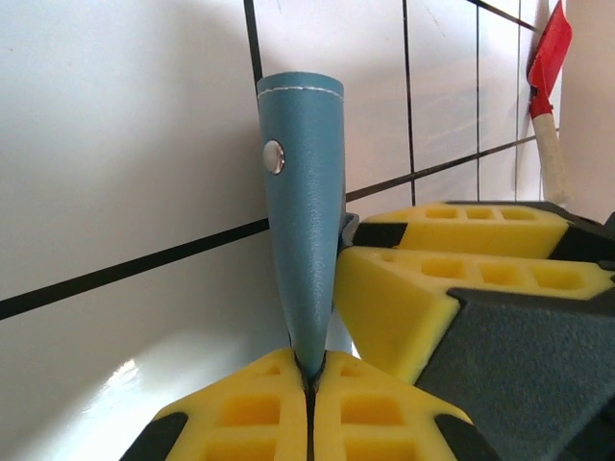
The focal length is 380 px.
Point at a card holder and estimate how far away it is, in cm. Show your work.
Position in the image: (300, 241)
Edge pixels: (271, 230), (342, 229)
Size in pixels = sqrt((342 - 271)^2 + (230 - 229)^2) = 71 px
Real size ≈ 1.5 cm
Distance from the camera = focal length * real size / size in pixels = 380 * 1.5 / 71 = 8.0 cm
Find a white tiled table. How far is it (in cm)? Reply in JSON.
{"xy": [126, 144], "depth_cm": 9.4}
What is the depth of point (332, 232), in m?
0.079
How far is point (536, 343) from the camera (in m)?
0.073
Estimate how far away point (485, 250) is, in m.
0.117
